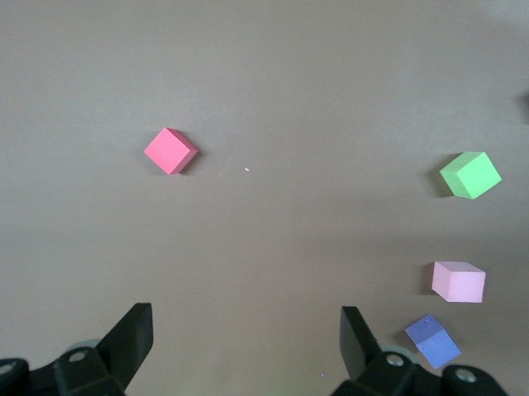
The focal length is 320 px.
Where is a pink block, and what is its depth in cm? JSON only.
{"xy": [169, 150], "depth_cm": 56.9}
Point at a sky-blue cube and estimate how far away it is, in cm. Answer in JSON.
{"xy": [432, 340], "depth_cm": 59.9}
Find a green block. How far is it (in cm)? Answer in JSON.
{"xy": [471, 175], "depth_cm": 55.7}
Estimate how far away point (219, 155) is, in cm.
62.3
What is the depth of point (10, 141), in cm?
62.7
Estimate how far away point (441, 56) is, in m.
0.590
